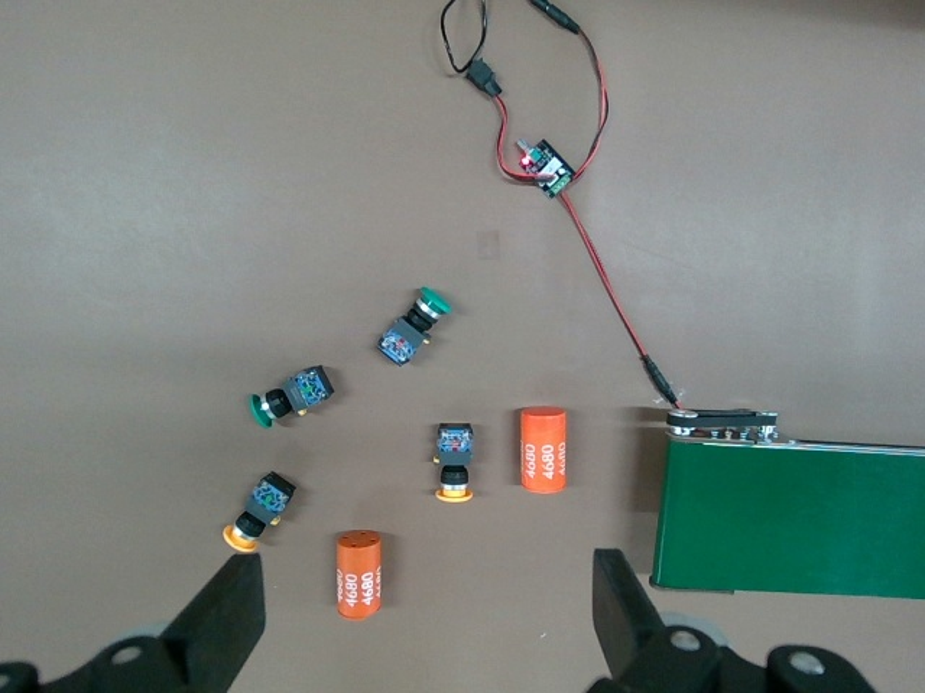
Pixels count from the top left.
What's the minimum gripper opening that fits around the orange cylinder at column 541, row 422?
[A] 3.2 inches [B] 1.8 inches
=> B
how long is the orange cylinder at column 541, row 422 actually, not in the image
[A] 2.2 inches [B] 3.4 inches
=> B
